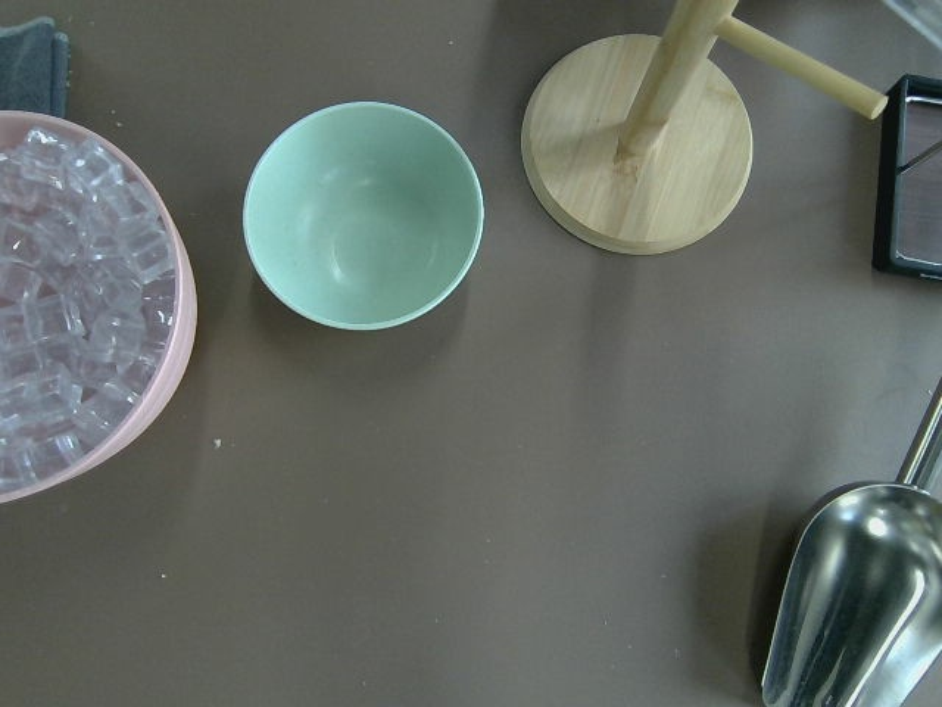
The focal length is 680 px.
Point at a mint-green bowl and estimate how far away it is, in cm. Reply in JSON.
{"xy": [364, 212], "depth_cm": 42.8}
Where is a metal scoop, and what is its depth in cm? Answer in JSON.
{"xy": [861, 606], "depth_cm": 38.2}
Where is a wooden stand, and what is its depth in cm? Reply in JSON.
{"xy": [635, 140], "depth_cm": 42.2}
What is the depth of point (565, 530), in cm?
40.9
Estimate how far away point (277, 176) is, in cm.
39.6
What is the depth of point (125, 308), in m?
0.36
